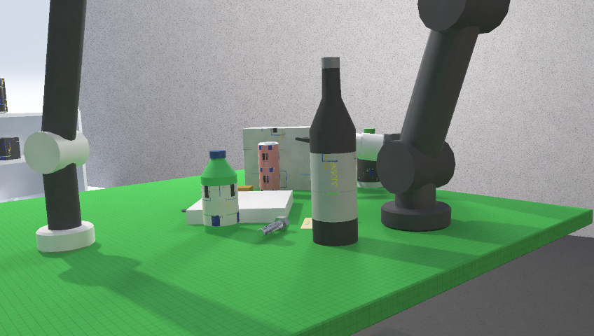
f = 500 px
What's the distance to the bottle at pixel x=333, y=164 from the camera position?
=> about 78.9 centimetres
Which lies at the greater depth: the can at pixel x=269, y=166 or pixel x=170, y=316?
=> the can at pixel x=269, y=166
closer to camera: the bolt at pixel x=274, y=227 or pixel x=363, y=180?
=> the bolt at pixel x=274, y=227
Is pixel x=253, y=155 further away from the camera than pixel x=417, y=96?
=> yes
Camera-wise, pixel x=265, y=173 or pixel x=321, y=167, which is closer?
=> pixel x=321, y=167
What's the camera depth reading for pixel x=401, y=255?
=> about 74.6 centimetres
